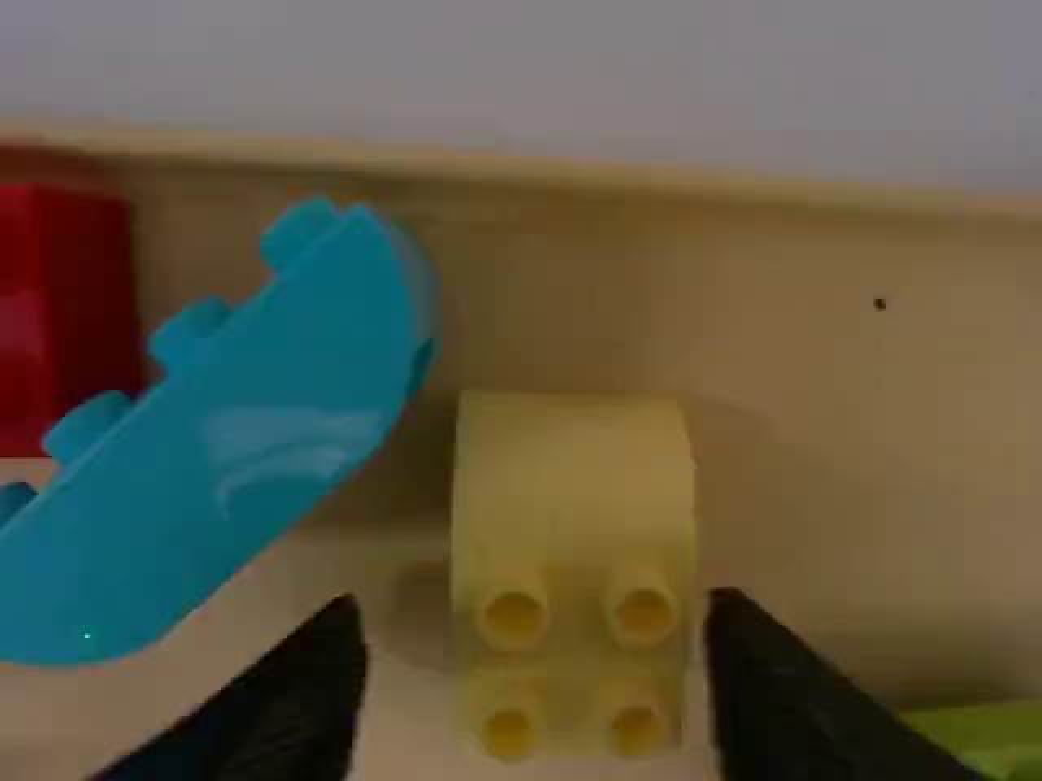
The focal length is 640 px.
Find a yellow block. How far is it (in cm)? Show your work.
Position in the image: (573, 490)
Opposite edges: (450, 576), (697, 576)
Span in the image = 697 - 450 = 247 px
True span ≈ 3.2 cm
Distance = focal length * true span / span in the image = 640 * 3.2 / 247 = 8.3 cm
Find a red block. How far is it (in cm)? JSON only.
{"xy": [65, 311], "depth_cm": 7.6}
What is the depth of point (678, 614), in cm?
8.1
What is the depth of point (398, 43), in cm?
9.0
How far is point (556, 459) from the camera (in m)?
0.084
